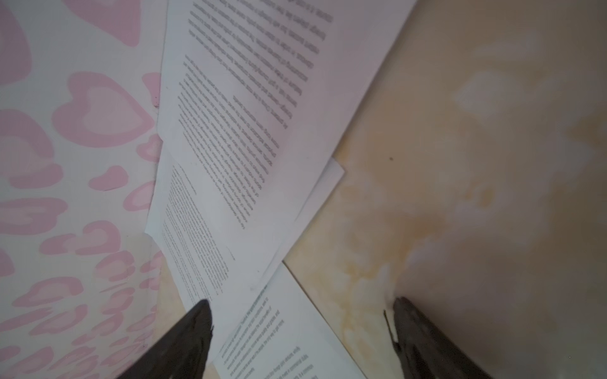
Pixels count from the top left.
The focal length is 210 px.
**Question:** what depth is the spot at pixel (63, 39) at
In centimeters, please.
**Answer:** 16 centimeters.

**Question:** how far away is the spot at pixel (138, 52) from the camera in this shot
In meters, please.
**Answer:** 0.19 meters.

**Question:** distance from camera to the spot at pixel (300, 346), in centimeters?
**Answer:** 15 centimeters.

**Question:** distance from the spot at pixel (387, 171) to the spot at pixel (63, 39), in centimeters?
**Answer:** 24 centimeters.

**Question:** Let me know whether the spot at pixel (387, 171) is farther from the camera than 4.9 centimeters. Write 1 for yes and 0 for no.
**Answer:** 1

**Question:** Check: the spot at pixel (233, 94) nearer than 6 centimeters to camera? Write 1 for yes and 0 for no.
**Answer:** 0

